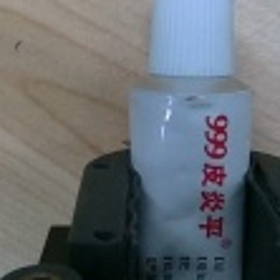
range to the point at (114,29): 12 cm
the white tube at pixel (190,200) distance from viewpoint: 9 cm
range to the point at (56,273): 7 cm
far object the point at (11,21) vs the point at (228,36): the point at (11,21)
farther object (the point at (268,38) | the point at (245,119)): the point at (268,38)
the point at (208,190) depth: 9 cm
